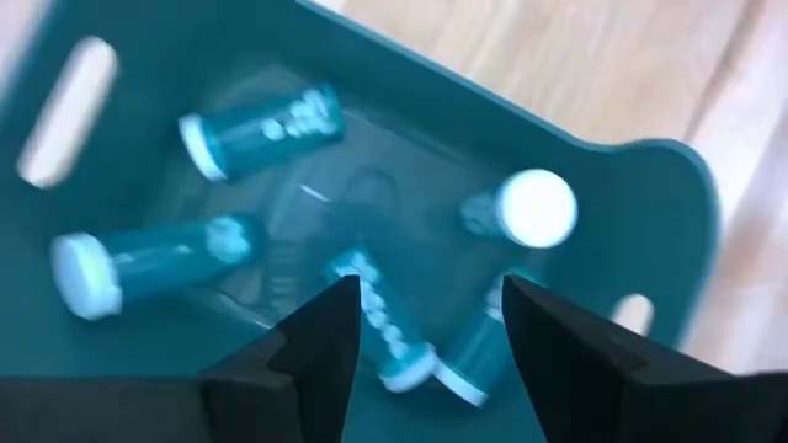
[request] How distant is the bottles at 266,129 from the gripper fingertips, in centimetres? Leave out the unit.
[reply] 10.4
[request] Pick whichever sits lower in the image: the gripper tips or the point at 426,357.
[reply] the point at 426,357
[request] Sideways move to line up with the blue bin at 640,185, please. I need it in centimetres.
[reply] right by 7.6
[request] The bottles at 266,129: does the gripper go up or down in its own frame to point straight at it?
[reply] up
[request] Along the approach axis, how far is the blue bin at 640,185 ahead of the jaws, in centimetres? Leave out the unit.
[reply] 4.0
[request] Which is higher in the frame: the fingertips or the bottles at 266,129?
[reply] the bottles at 266,129
